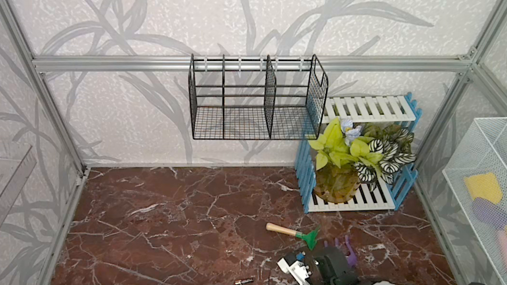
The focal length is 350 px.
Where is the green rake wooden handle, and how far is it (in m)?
(310, 237), 1.045 m
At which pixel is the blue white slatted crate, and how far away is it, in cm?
(387, 193), 113.4 cm
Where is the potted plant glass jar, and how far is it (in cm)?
(352, 157), 91.7 cm
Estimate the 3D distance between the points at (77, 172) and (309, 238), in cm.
83.1
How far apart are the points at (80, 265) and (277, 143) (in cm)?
72.8
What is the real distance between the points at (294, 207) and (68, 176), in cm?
77.5
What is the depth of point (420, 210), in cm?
111.7
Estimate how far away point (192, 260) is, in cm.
99.7
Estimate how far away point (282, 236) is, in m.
1.053
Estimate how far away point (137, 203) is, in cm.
113.4
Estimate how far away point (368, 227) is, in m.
1.073
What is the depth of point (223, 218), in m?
1.090
